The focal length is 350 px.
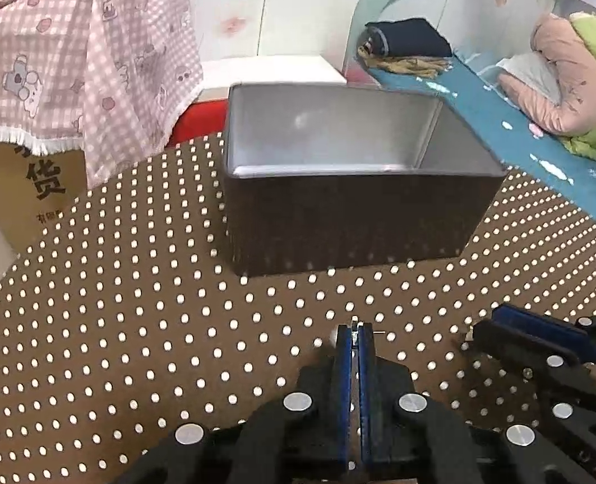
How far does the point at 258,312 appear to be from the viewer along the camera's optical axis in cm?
17.1

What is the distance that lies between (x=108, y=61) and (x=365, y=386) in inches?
24.80

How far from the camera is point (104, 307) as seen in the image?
164 millimetres

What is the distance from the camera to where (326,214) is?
0.516ft

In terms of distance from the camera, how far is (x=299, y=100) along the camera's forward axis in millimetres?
204

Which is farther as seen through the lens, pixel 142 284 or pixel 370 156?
pixel 370 156

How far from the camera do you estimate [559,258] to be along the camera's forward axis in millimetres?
208

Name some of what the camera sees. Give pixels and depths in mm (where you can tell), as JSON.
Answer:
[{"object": "pink checked cloth", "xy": [64, 57]}, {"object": "open grey box", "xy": [356, 187], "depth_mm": 147}, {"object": "brown polka-dot table", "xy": [131, 320], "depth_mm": 161}]

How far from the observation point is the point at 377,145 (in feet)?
0.79

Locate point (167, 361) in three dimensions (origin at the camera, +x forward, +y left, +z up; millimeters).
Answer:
(149, 63, -55)

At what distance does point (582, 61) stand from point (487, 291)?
1.32 meters

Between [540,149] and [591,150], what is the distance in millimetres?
314

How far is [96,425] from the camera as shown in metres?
0.12

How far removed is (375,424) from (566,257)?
0.773 feet

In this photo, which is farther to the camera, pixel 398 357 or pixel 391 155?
pixel 391 155

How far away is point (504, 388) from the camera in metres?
0.14

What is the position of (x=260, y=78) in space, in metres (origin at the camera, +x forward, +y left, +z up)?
(1.090, 0.144, 0.552)
